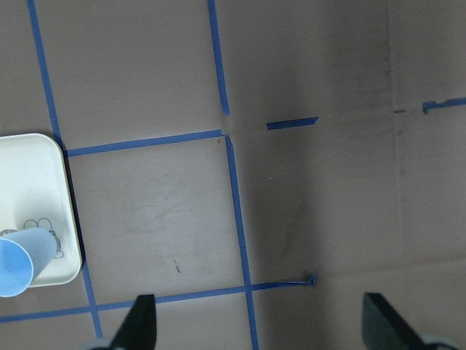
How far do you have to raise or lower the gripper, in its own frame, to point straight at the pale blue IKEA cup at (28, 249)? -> down 2.4 inches
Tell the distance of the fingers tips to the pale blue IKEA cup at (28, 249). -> roughly 14.9 inches
